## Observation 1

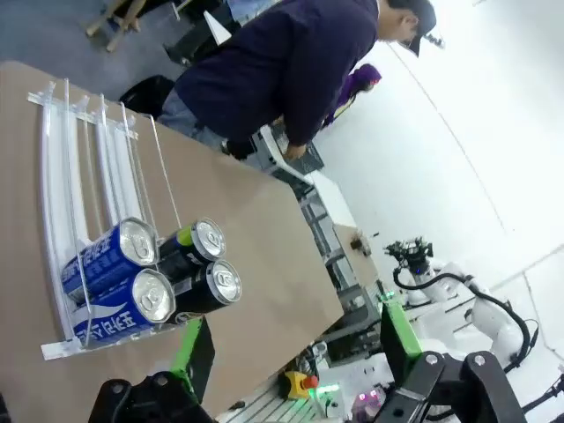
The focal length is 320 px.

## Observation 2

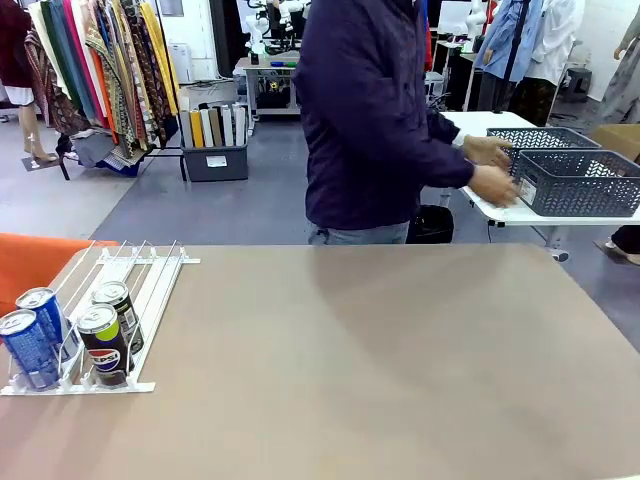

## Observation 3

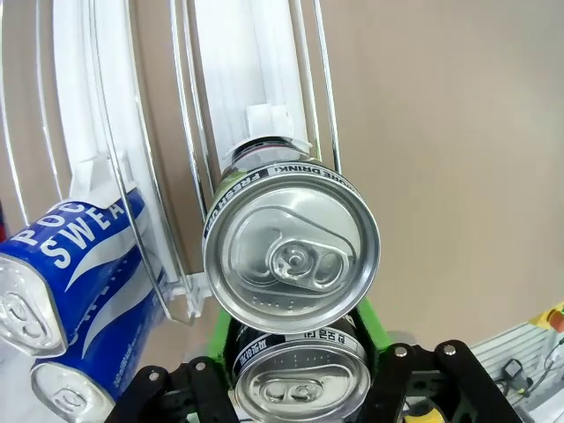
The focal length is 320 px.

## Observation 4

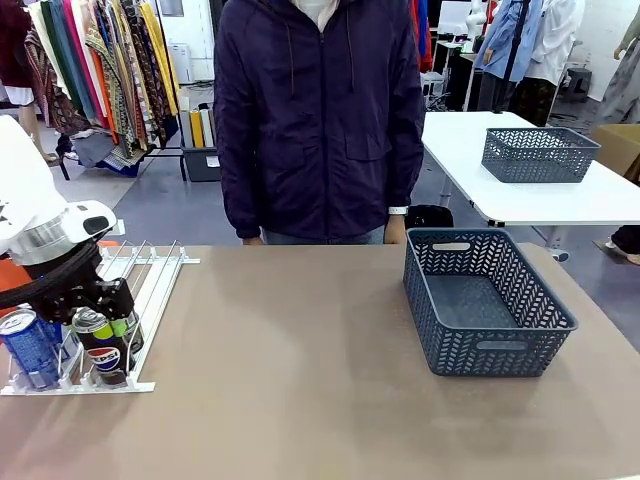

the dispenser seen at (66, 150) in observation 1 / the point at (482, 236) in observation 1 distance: 4.68 metres
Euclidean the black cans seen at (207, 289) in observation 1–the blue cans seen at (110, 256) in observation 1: 0.12 metres
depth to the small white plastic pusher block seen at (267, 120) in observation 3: 0.21 metres
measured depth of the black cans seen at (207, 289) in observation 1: 0.35 metres
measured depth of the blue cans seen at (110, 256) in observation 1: 0.26 metres
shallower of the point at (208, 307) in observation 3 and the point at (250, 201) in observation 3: the point at (250, 201) in observation 3
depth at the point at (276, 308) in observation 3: 0.10 metres
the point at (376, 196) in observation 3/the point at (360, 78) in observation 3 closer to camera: the point at (360, 78) in observation 3
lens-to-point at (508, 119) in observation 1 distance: 3.82 metres
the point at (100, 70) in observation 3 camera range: 0.18 metres
